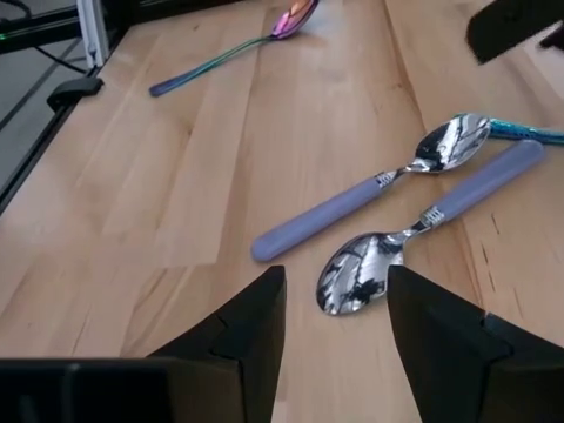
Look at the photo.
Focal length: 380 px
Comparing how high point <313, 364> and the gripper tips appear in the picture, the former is lower.
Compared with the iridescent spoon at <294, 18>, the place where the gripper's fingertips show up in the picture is lower.
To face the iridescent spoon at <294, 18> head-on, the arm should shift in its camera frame up.
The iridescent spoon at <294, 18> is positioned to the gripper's left.
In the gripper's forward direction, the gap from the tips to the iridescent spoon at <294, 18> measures 34.7 cm.
